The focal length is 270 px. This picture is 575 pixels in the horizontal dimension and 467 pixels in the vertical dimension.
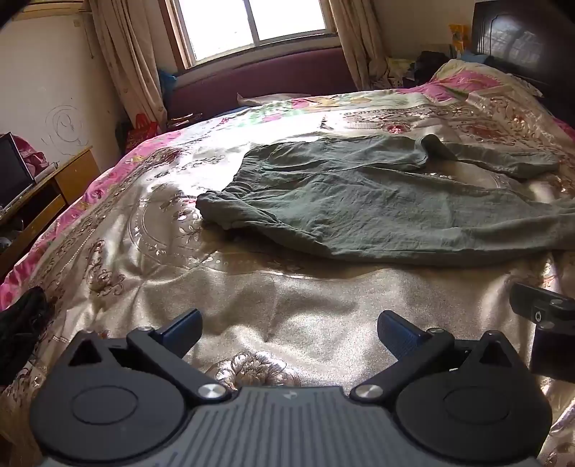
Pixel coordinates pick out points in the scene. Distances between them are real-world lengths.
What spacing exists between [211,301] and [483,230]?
12.85 inches

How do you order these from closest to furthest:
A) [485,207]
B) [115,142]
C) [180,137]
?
1. [485,207]
2. [180,137]
3. [115,142]

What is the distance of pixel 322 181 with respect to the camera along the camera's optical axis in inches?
16.70

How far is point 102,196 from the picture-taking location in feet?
2.546

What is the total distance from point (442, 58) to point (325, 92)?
3.324ft

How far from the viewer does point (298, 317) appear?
0.798ft

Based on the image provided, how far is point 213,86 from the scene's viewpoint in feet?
6.350

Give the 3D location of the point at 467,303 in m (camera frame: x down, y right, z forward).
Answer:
(0.051, 0.171, 0.213)

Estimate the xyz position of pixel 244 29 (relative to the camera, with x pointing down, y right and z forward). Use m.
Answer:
(-2.027, -0.413, 1.833)

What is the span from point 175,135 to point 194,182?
2.853ft

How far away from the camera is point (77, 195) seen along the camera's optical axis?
1.153 m

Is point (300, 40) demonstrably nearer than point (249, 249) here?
No

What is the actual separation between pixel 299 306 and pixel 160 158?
829mm

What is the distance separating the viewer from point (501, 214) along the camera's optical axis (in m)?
0.292

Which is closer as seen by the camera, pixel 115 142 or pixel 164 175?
pixel 164 175

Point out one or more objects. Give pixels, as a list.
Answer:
- wooden desk (54, 194)

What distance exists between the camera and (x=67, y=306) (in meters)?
0.325

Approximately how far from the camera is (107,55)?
156.3 centimetres
